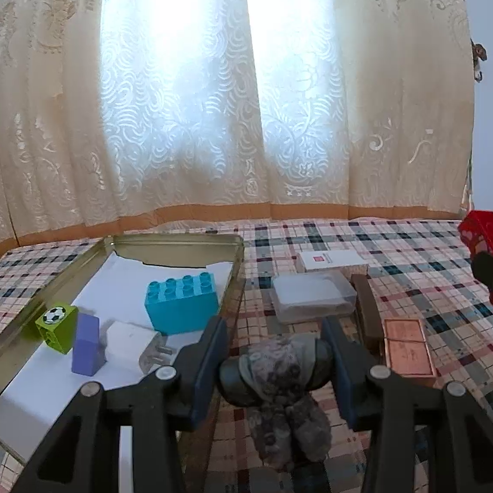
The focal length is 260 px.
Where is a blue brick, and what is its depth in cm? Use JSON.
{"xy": [183, 304], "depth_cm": 21.0}
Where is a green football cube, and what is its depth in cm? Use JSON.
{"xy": [56, 325], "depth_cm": 17.1}
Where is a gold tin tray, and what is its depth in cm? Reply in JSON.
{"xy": [207, 249], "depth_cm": 31.5}
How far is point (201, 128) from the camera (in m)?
0.39
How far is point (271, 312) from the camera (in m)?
0.26
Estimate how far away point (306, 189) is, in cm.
46.1
